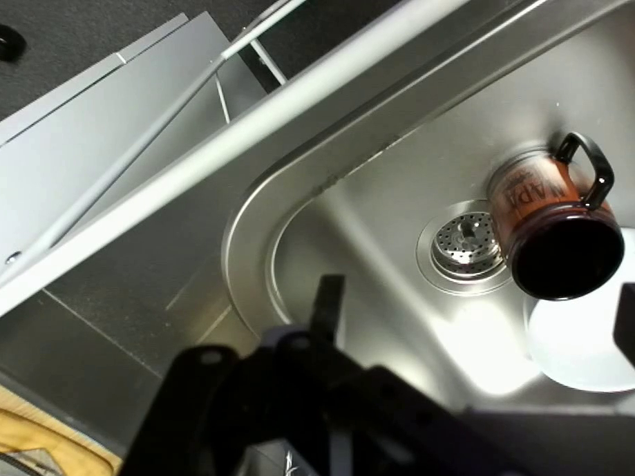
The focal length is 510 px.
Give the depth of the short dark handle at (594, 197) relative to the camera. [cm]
Somewhere near 38.2cm.
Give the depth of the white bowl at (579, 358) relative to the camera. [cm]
Somewhere near 53.4cm.
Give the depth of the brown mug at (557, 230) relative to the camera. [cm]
Somewhere near 38.9cm.
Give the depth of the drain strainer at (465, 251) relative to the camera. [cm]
Somewhere near 49.5cm.
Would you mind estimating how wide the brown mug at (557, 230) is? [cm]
Roughly 8.5cm.
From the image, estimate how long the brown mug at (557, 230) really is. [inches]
About 5.1in, I think.
